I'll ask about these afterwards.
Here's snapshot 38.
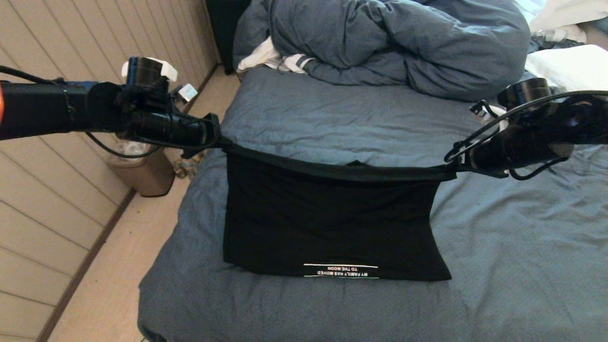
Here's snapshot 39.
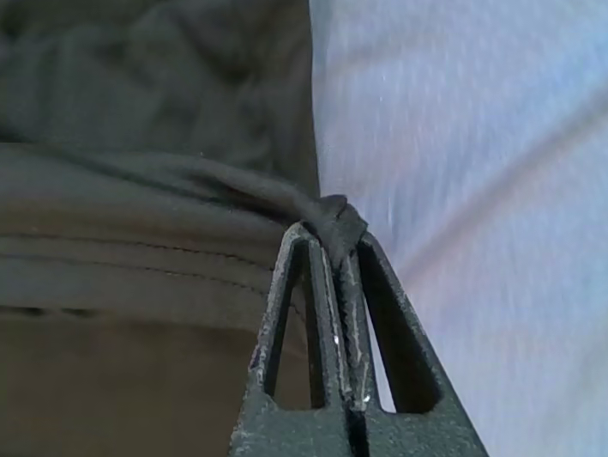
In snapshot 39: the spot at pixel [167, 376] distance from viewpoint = 10 inches
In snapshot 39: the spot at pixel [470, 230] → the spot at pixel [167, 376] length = 6 inches
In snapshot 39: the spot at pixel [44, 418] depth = 10 inches
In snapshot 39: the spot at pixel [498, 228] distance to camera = 10 inches
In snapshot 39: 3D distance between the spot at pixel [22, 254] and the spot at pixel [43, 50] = 3 inches
